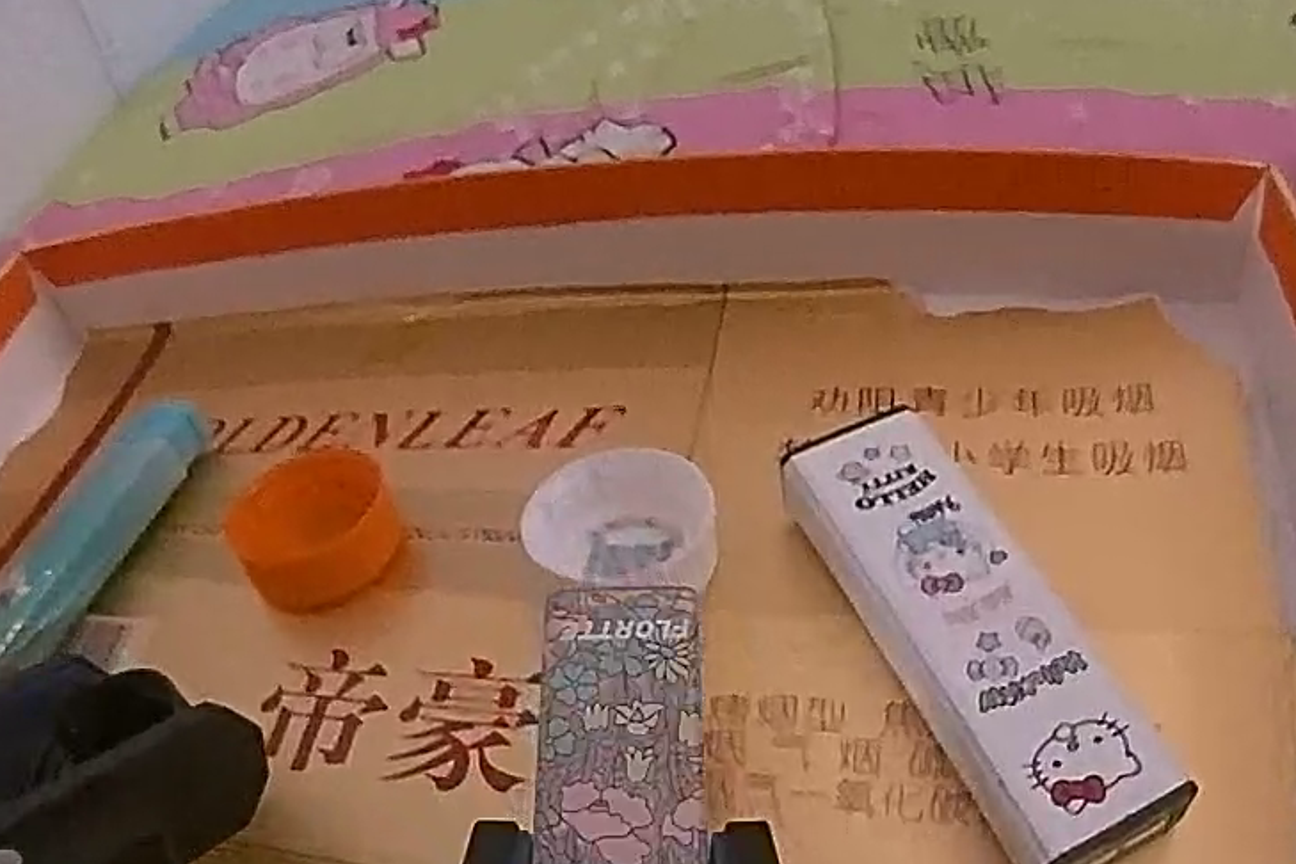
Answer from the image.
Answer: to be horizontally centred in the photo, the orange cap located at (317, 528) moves right.
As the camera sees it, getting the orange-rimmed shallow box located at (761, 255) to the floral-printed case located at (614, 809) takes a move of 3 centimetres to the left, 9 centimetres down and 9 centimetres back.
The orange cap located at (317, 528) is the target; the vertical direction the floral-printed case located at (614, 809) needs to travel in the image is up.
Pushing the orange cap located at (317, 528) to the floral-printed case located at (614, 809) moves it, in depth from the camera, closer
